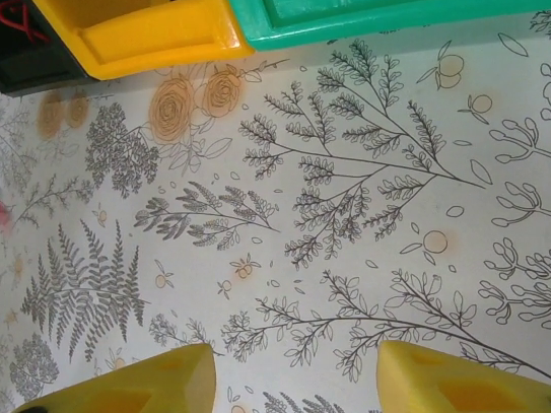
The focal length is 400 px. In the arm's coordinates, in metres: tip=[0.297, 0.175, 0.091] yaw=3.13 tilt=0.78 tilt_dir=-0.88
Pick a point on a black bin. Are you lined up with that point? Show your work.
Black bin: at (4, 52)
Spot straight below the gripper: (400, 318)
Gap right in the image ≈ -0.280 m
Gap up in the image ≈ 0.186 m
Image right, in the arm's axes = (cos(yaw), sin(yaw)) = (cos(3.13), sin(3.13)) = (-1.000, 0.012)
Image up, in the arm's axes = (-sin(yaw), cos(yaw)) = (-0.012, -1.000)
Move = gap right × image right + gap up × image up = -0.280 × (-1.000, 0.012) + 0.186 × (-0.012, -1.000) = (0.278, -0.189) m
New position = tip + move = (0.297, 0.175) + (0.278, -0.189) = (0.575, -0.014) m
Distance to move = √(0.278² + (-0.189)²) = 0.336 m
Lined up (within 0.02 m)? 0.336 ≥ 0.02, so no
